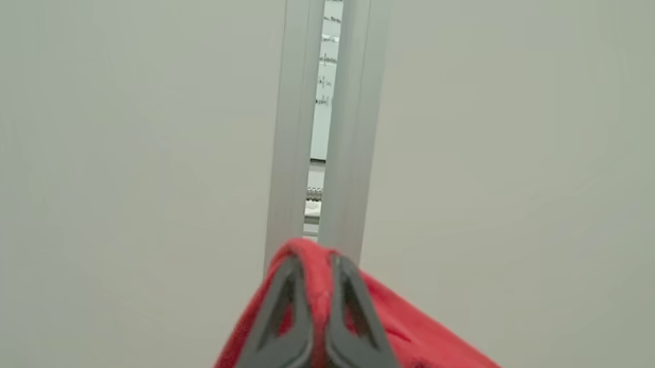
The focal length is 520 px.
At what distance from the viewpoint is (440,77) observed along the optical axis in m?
0.45

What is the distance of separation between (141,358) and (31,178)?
15.3cm

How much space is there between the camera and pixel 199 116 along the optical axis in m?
0.38

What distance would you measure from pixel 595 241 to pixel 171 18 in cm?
43.5

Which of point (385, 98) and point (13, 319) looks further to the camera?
point (385, 98)

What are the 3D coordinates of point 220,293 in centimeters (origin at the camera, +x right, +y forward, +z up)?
(-8.2, 39.0, -8.5)

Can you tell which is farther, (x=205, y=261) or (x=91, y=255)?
(x=205, y=261)

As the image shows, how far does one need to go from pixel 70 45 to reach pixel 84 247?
5.49 inches

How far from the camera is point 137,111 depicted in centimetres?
36.7

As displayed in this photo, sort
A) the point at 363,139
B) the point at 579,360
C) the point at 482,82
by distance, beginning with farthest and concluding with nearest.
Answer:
the point at 579,360, the point at 482,82, the point at 363,139

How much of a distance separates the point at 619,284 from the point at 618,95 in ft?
0.62

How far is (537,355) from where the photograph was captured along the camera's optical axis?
0.50m

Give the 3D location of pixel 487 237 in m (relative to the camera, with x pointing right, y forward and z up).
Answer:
(0.144, 0.470, -0.048)

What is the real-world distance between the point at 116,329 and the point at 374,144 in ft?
0.82

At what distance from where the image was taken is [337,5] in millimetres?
419

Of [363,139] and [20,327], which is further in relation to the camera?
[363,139]

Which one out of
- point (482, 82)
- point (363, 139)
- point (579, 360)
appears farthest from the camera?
point (579, 360)

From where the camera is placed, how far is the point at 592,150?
50.4 cm

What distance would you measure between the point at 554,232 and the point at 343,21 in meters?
0.28

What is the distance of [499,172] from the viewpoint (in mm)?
470

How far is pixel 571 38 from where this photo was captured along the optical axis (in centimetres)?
48.8

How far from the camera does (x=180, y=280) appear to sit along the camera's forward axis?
1.247ft

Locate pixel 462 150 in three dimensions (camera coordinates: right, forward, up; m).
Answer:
(0.116, 0.456, 0.028)
